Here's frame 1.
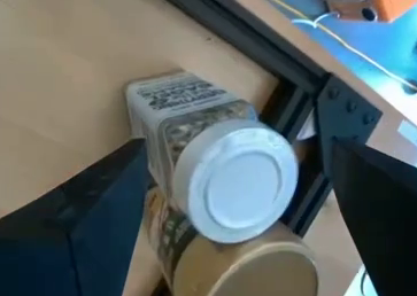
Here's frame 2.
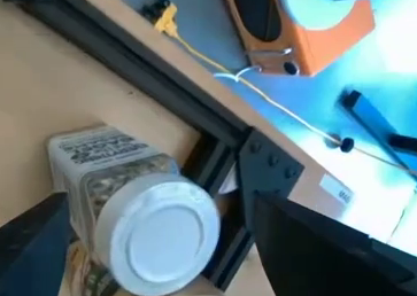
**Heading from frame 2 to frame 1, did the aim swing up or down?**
down

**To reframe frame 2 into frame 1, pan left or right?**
left

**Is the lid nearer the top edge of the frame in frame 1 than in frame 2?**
yes

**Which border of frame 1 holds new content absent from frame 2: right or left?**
left

